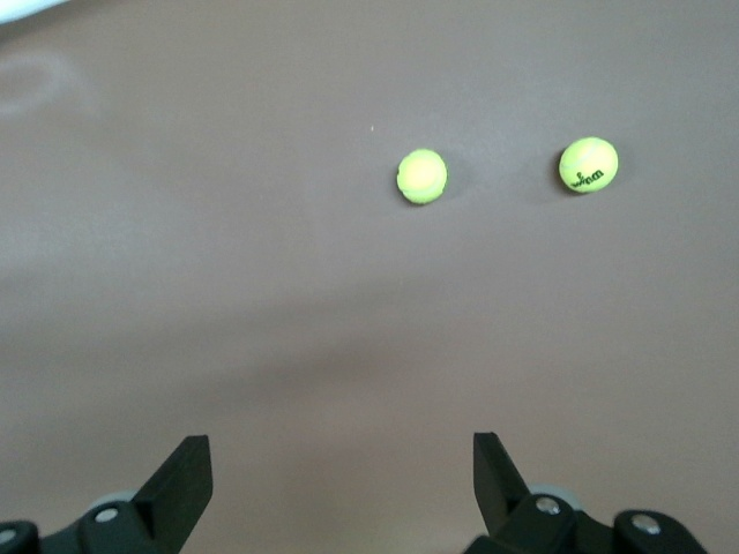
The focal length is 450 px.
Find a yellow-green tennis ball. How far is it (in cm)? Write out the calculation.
Location: (589, 164)
Edge pixels: (588, 137), (588, 192)
Apparent size = 192 − 137 = 55 px
True size ≈ 6.7 cm
Depth = focal length × true size / apparent size = 450 × 6.7 / 55 = 54.8 cm
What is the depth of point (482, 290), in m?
0.63
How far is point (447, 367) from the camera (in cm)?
65.3
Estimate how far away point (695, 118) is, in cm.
58.1
